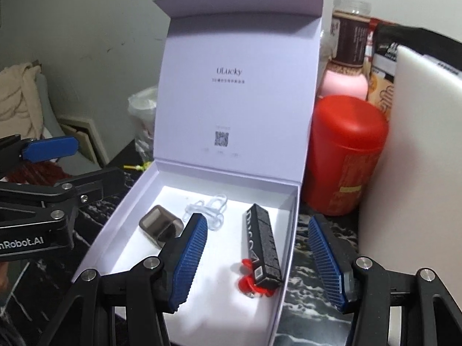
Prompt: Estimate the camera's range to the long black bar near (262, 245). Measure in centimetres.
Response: 23.5 centimetres

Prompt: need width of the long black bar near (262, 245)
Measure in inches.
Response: 1.2 inches

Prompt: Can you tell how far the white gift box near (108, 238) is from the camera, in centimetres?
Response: 22.9 centimetres

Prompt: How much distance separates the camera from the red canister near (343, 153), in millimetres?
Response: 244 millimetres

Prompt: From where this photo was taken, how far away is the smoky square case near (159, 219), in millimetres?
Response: 264 millimetres

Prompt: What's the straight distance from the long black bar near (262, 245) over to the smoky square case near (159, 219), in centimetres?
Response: 13.5 centimetres

